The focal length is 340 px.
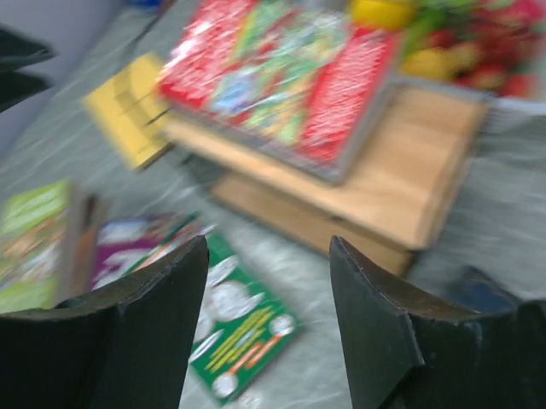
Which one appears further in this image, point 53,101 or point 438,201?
point 53,101

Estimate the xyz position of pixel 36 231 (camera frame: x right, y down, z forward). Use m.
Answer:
(-0.353, 0.041, 0.481)

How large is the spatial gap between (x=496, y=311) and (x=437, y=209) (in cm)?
18.6

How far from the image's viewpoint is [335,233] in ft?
1.40

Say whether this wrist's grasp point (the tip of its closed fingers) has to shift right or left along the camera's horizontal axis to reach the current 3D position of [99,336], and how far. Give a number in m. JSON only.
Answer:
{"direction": "left", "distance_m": 0.027}

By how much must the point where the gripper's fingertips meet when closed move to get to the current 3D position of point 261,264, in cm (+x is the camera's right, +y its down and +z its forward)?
(-1.9, 6.4, 29.7)

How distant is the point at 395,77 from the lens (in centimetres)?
30.9

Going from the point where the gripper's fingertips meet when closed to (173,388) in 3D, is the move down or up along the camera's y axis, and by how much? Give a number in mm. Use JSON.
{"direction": "down", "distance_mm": 38}

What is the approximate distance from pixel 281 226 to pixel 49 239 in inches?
12.99

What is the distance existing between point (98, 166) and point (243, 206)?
28.0 centimetres

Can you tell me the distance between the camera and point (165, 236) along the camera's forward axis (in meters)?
0.46

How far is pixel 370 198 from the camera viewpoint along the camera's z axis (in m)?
0.28

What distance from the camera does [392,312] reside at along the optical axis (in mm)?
67

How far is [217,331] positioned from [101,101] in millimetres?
464

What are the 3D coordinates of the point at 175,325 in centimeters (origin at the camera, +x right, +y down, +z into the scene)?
(-3.2, 3.8, 10.2)

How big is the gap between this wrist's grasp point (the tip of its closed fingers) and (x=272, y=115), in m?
0.16

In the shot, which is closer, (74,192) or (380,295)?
(380,295)

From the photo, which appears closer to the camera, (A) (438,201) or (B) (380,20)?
(A) (438,201)

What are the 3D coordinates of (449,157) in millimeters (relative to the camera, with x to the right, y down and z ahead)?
(141, -38, 277)

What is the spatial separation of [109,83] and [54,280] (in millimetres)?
362

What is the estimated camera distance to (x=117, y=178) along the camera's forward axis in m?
0.55

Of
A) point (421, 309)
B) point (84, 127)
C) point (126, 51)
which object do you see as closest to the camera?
point (421, 309)

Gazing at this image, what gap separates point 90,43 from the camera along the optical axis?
688 mm

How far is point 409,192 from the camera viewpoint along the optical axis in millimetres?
272

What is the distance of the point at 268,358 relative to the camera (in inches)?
14.95

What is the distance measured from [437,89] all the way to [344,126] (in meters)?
0.11

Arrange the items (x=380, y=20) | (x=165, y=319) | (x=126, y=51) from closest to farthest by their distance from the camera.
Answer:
(x=165, y=319) < (x=380, y=20) < (x=126, y=51)
